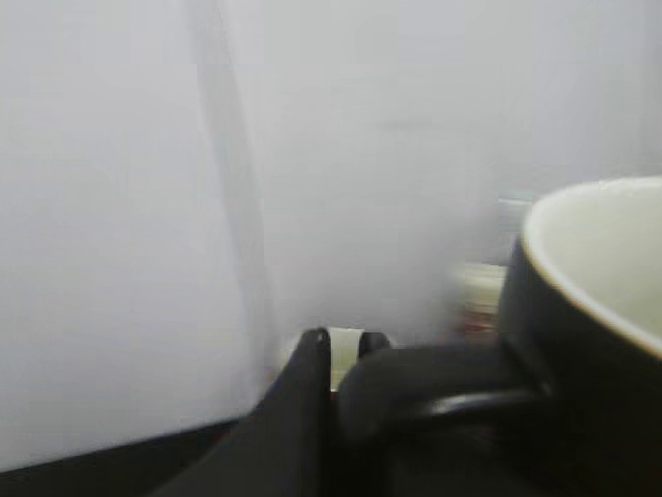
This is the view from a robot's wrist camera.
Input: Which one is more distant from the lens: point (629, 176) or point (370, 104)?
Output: point (629, 176)
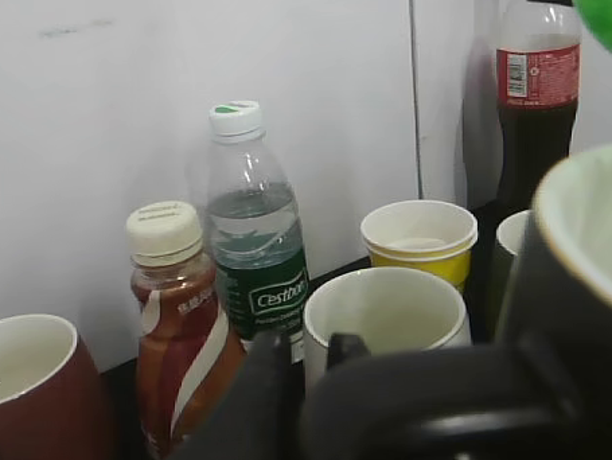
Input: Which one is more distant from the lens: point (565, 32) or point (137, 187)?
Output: point (565, 32)
